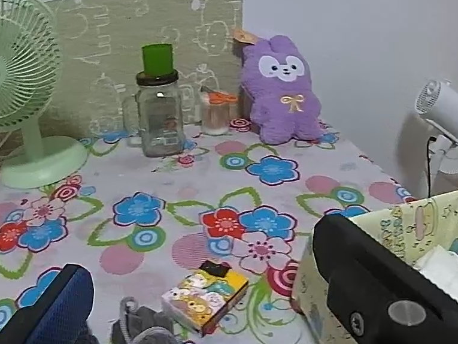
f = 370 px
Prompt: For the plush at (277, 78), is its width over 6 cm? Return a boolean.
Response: True

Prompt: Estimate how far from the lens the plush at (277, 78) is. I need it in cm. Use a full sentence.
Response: Measured from the camera, the plush at (277, 78) is 66.4 cm away.

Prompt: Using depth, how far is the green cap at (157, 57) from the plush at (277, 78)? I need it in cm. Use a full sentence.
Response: The actual distance between the green cap at (157, 57) and the plush at (277, 78) is close to 22.4 cm.

